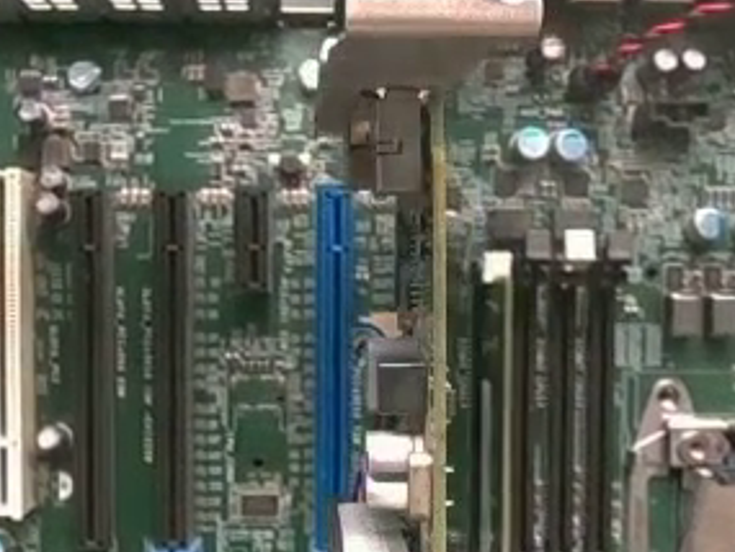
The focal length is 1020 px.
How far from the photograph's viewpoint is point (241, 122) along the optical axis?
259mm

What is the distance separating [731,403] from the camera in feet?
0.884

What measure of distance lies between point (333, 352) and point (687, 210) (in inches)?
3.92

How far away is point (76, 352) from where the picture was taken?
25.5cm

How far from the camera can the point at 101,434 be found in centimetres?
25.4

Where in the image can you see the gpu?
(390, 442)

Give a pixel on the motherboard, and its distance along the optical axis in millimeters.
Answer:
(199, 313), 259 millimeters

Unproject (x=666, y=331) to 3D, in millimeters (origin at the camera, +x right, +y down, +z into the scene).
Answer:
(77, 15, 267)

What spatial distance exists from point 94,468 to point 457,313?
3.97 inches

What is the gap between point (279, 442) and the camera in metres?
0.261

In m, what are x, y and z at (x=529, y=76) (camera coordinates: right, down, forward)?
(0.042, -0.051, 0.265)

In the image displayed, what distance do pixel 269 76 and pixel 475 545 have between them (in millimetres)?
132

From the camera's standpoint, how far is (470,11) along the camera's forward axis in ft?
0.381

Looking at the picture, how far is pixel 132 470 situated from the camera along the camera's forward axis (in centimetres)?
25.7

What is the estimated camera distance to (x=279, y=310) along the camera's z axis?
0.261 metres

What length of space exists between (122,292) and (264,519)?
6.9cm
